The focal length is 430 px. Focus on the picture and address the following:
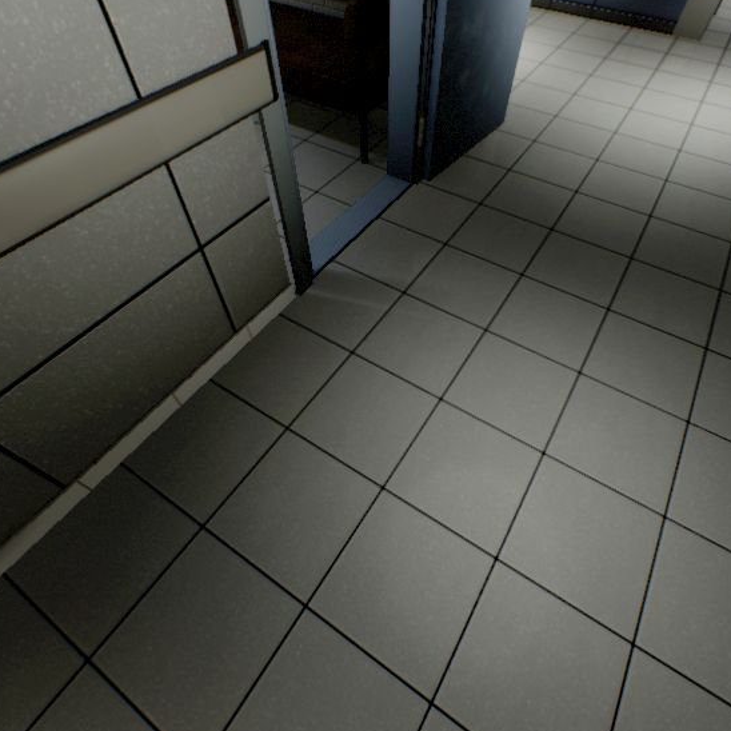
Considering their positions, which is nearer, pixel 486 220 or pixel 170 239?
pixel 170 239

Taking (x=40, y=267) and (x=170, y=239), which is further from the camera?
(x=170, y=239)

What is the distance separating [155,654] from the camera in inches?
56.7

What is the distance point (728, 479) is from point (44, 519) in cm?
271

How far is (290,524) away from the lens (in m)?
1.67

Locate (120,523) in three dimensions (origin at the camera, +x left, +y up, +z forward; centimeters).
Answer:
(94, -61, 169)

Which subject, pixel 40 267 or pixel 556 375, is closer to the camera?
pixel 40 267

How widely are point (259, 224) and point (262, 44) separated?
2.14 feet

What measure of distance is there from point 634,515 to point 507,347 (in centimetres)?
92

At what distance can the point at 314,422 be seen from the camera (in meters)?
1.92

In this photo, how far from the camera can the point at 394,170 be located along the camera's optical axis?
296cm

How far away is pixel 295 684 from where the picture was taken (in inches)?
54.1

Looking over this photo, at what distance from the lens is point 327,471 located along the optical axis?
1.79 meters

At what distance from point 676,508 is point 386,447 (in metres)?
1.19

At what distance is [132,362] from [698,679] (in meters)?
2.25

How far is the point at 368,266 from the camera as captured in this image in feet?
8.25

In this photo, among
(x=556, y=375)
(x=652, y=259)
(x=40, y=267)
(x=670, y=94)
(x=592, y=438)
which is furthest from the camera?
(x=670, y=94)

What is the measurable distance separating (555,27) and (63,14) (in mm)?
5613

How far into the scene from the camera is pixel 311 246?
259 cm

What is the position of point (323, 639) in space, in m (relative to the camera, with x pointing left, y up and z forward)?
(0.14, -0.92, 1.44)

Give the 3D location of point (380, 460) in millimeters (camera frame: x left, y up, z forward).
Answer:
(-70, -404, 1806)

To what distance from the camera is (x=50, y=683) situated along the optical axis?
4.62 ft

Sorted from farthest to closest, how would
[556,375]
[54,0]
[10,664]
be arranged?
[556,375], [10,664], [54,0]
